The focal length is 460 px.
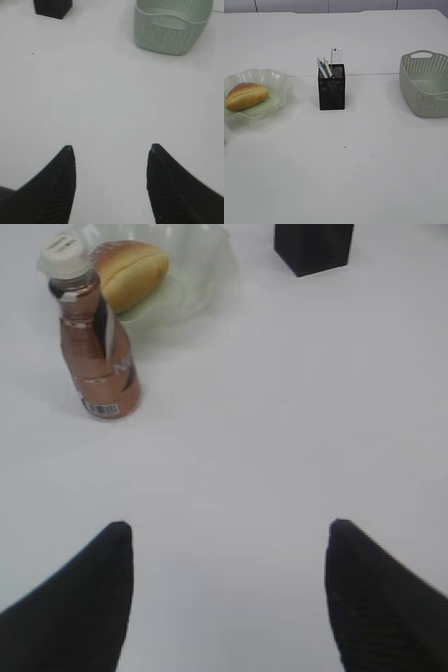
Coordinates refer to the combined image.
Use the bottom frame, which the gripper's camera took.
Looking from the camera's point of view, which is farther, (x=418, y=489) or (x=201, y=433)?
(x=201, y=433)

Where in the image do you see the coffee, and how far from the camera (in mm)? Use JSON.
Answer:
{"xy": [94, 345], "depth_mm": 359}

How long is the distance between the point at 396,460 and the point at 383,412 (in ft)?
0.18

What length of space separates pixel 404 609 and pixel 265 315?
1.563 ft

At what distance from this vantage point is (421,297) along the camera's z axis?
0.54 metres

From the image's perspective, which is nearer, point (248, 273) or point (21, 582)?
point (21, 582)

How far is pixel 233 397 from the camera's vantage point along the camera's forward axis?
444 millimetres

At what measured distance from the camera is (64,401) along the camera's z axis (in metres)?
0.44

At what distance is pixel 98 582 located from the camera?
0.303 ft

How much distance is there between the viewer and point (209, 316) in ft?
1.71

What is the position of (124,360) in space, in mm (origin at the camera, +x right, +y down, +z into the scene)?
(-84, -74, 385)

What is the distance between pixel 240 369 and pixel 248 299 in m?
0.12

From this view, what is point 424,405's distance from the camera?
0.44m

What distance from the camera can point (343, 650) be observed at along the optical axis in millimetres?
108

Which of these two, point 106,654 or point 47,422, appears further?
point 47,422

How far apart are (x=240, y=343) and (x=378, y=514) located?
0.764 feet

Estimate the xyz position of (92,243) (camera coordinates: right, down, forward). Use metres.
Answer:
(-0.162, -0.251, 0.561)

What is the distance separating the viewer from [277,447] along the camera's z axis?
407mm
